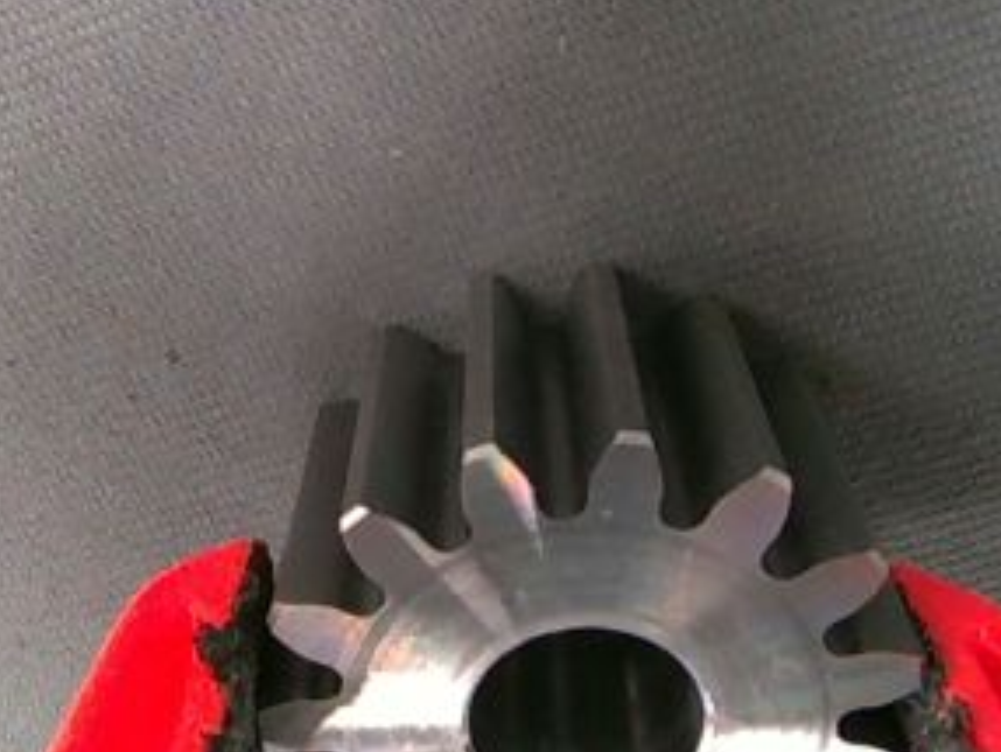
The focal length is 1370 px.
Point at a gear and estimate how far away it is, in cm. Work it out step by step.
Position in the image: (575, 697)
Edges: (274, 610), (887, 610)
Size in the image = 887 - 274 = 613 px
Physical size ≈ 3.8 cm
Depth = focal length × physical size / size in the image = 1370 × 3.8 / 613 = 8.5 cm
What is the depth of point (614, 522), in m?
0.077
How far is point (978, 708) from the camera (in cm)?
8.0
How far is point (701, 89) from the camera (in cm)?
9.1
